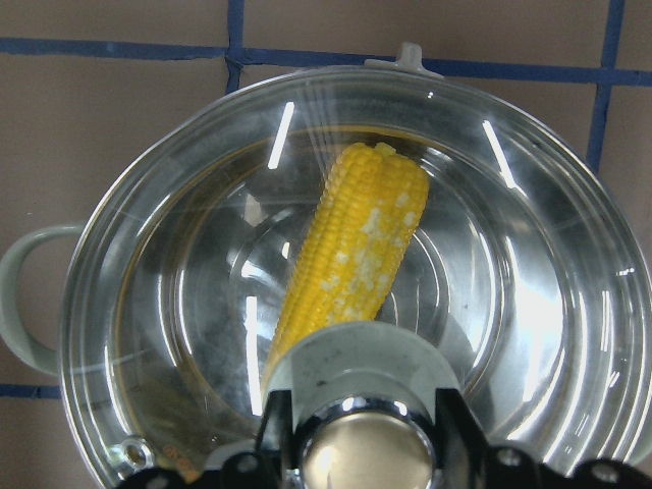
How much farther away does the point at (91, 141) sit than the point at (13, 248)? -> 10.6 cm
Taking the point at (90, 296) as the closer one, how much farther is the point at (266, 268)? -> 8.8 cm
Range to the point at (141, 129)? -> 30.7 cm
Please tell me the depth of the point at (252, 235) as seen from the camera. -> 27.8 cm
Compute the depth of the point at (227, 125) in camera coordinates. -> 18.0 cm
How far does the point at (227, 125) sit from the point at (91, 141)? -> 17.3 cm
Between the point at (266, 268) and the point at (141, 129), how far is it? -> 12.5 cm
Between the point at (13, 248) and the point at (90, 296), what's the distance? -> 4.2 cm
